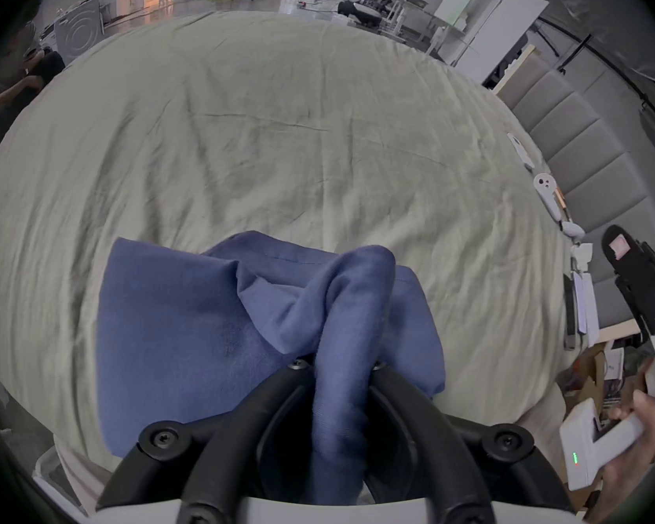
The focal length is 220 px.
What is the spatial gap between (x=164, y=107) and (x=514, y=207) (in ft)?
1.87

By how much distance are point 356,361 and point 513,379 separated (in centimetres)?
27.1

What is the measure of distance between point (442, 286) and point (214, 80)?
1.283 feet

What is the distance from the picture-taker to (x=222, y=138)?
190 mm

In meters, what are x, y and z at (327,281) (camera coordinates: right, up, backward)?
(0.000, -0.010, -0.115)

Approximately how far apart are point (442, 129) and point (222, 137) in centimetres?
35.3

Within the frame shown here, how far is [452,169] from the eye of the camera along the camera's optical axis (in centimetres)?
27.6

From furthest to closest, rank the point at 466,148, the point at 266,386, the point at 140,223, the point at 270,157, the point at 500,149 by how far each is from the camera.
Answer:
1. the point at 500,149
2. the point at 466,148
3. the point at 270,157
4. the point at 140,223
5. the point at 266,386

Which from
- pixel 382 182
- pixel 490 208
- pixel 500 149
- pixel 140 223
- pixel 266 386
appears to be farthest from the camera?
pixel 500 149

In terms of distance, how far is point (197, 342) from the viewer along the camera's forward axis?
0.12m

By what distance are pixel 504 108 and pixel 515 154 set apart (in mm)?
466

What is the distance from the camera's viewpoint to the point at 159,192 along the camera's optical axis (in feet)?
0.51

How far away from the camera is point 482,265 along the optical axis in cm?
22.9

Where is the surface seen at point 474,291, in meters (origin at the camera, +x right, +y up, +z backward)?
(0.162, -0.034, -0.212)

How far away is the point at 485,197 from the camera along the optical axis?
0.28 metres

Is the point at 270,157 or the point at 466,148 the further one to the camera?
the point at 466,148

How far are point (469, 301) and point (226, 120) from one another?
0.33m

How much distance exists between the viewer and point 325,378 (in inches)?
3.33

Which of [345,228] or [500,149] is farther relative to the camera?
[500,149]

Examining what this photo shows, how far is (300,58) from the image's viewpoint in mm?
290

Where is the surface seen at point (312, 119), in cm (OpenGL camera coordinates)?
(-2.0, 17.0, -23.1)

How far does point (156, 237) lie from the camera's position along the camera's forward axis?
14.5 cm
